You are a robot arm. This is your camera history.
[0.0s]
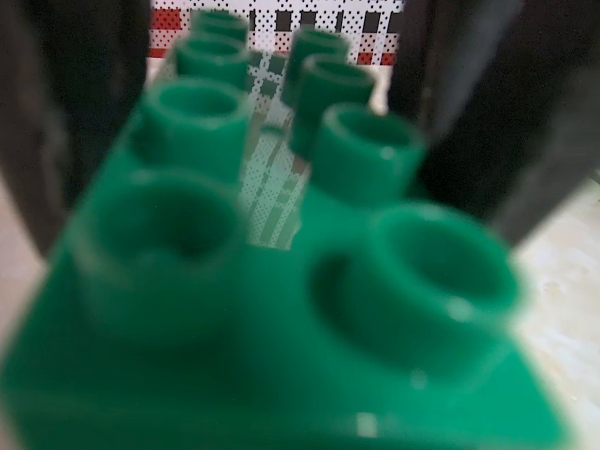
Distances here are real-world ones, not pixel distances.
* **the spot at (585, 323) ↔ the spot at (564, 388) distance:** 3.9 centimetres.
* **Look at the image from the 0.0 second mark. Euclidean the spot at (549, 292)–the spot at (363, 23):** 41.5 centimetres.
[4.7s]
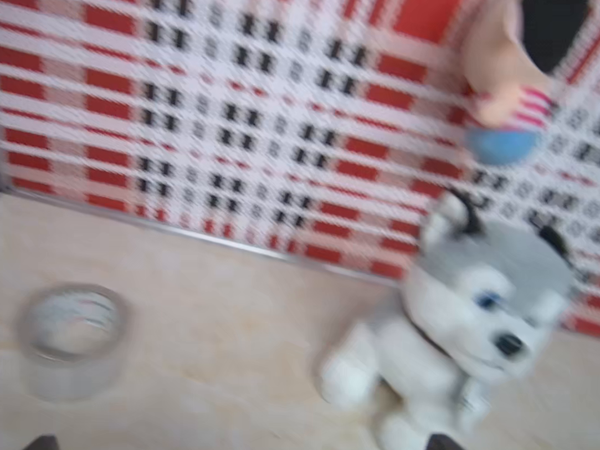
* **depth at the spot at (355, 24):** 46.4 centimetres.
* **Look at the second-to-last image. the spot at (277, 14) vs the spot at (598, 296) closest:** The spot at (598, 296).
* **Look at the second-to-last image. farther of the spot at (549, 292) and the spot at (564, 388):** The spot at (549, 292).
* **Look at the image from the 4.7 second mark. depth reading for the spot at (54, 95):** 45.8 centimetres.
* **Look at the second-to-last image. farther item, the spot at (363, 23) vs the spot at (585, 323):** The spot at (363, 23).
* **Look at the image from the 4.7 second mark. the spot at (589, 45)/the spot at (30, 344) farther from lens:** The spot at (589, 45).
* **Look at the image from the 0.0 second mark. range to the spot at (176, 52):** 5.9 centimetres.
